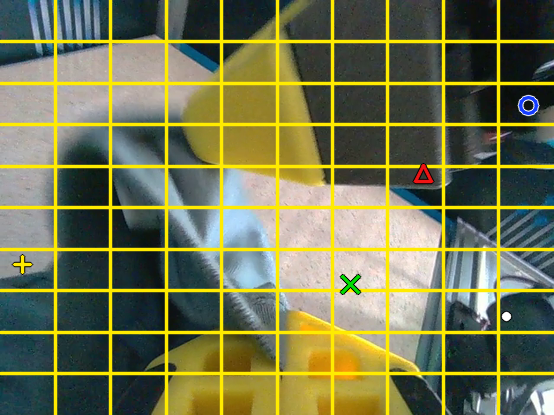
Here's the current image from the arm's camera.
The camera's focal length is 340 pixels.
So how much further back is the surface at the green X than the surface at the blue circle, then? 14.5 inches.
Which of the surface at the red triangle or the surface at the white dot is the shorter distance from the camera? The surface at the red triangle.
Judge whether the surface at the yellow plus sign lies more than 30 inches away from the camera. No.
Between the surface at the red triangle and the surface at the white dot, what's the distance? 14.4 inches.
